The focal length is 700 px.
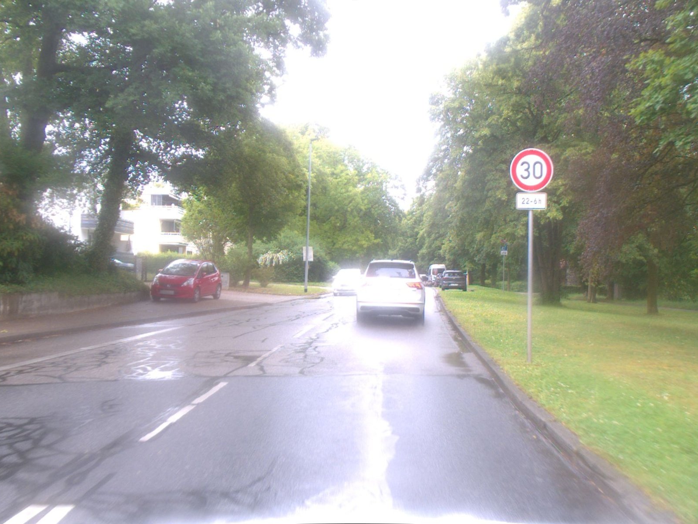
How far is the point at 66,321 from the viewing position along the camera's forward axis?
710 inches

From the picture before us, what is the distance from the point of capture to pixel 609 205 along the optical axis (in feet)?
56.1

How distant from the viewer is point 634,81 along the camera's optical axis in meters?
14.3

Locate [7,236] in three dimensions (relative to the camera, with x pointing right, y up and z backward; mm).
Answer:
(-8838, 632, -18262)

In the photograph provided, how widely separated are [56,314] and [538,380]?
15453 millimetres

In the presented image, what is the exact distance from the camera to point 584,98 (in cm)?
1525

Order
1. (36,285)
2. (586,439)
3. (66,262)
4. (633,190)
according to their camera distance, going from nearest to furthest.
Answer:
(586,439), (633,190), (36,285), (66,262)

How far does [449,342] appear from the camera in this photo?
13948 mm

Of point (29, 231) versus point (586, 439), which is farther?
point (29, 231)

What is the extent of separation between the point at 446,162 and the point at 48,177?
59.4ft

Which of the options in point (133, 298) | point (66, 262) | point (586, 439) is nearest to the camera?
point (586, 439)

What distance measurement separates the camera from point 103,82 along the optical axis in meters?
17.9

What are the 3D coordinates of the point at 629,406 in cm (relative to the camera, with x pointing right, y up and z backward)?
(268, -131, -673)

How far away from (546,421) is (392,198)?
63.5 meters

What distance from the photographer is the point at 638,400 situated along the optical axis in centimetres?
687

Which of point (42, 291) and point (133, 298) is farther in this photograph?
point (133, 298)

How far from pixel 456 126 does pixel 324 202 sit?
130 feet

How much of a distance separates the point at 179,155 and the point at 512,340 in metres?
19.2

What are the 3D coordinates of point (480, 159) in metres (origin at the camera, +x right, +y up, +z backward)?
(5.83, 4.32, -31.16)

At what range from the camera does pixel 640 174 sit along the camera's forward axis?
1722 cm

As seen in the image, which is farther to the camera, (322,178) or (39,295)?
(322,178)

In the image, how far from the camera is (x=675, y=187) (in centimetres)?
1809

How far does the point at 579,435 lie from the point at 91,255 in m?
22.6
